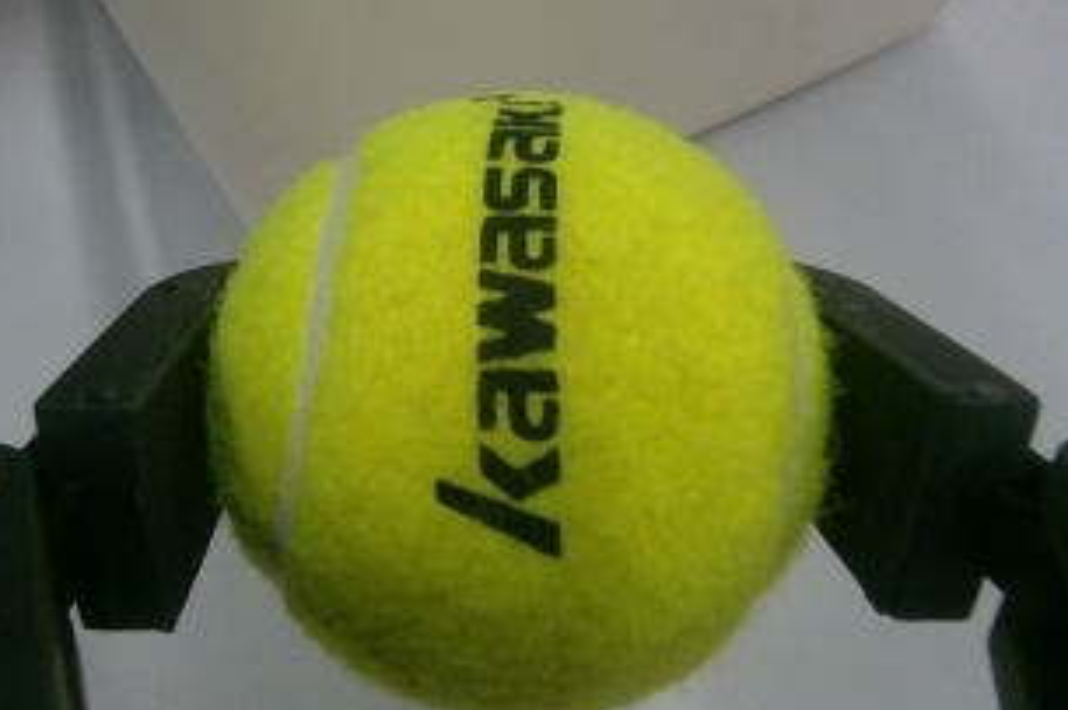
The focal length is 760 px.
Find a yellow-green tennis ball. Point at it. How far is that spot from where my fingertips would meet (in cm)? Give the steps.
Where the fingertips would meet: at (503, 372), depth ≈ 11.2 cm
Yellow-green tennis ball: at (519, 372), depth ≈ 6.5 cm
Ahead = object depth - fingertip depth = 6.5 - 11.2 = -4.7 cm
Right of the fingertips ≈ -0.2 cm
Down from the fingertips ≈ -0.3 cm
Distance = √(ahead² + right² + down²) = √((-4.7)² + (-0.2)² + (-0.3)²) = 4.7 cm
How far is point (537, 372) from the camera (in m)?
0.07
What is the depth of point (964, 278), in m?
0.21
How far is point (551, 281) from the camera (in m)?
0.07
